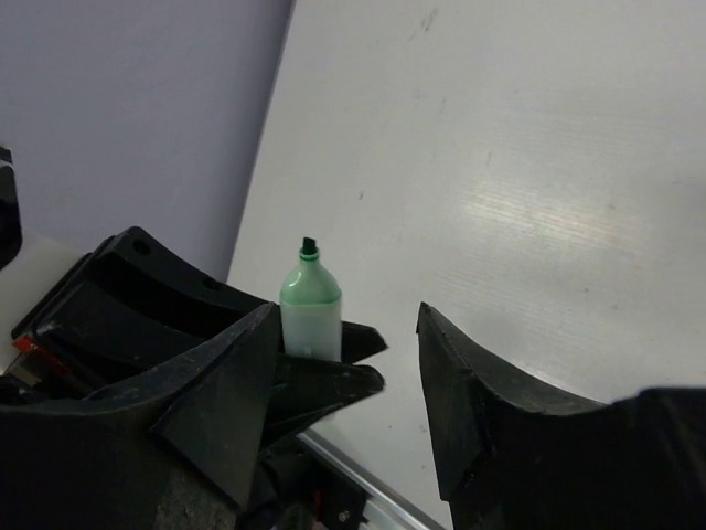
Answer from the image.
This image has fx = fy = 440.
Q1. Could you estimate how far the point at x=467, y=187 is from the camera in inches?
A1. 17.9

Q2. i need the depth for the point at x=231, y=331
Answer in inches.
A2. 4.7

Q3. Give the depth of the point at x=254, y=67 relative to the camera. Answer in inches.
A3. 26.6

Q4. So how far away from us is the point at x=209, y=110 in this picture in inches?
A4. 25.2

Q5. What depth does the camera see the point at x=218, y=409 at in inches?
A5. 3.6

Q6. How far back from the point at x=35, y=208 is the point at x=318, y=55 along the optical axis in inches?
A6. 3.5

